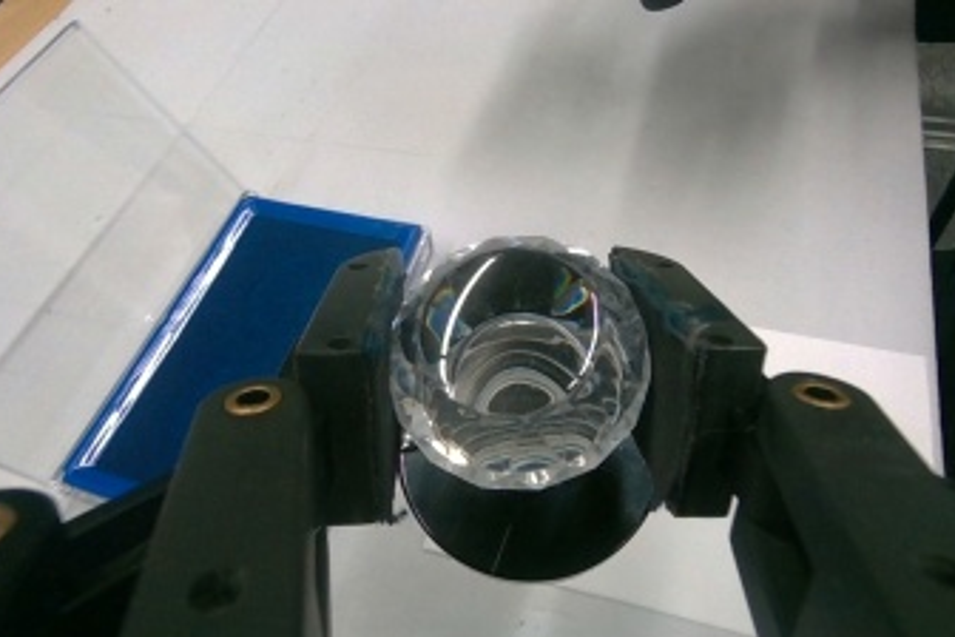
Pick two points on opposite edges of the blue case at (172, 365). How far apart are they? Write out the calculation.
True span ~ 13.2 cm
Opposite edges: (70, 456), (345, 213)
Span in pixels = sqrt((345 - 70)**2 + (456 - 213)**2) = 367 px
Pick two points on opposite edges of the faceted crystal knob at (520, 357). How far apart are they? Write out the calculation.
True span ~ 3.5 cm
Opposite edges: (520, 240), (520, 487)
Span in pixels = 487 - 240 = 247 px
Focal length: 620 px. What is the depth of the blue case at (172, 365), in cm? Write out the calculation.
Depth = focal length * true span / span in pixels = 620 * 13.2 / 367 = 22.3 cm
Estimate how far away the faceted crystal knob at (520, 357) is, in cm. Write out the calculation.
Depth = focal length * true span / span in pixels = 620 * 3.5 / 247 = 8.8 cm
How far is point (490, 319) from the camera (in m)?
0.090
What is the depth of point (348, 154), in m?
0.295
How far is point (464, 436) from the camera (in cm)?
8.7
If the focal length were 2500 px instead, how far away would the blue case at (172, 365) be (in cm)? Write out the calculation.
Depth = focal length * true span / span in pixels = 2500 * 13.2 / 367 = 89.9 cm
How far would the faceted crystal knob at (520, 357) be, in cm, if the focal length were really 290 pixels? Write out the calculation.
Depth = focal length * true span / span in pixels = 290 * 3.5 / 247 = 4.1 cm
